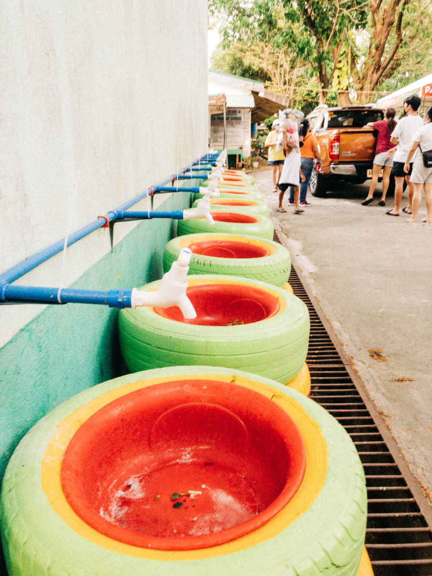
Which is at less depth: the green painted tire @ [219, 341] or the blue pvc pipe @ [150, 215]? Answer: The green painted tire.
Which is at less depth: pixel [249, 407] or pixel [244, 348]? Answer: Pixel [249, 407].
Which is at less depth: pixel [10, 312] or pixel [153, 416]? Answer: Pixel [10, 312].
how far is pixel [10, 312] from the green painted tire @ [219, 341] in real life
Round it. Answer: 0.7 m.
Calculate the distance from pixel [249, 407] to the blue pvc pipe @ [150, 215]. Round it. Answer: 1.0 m.
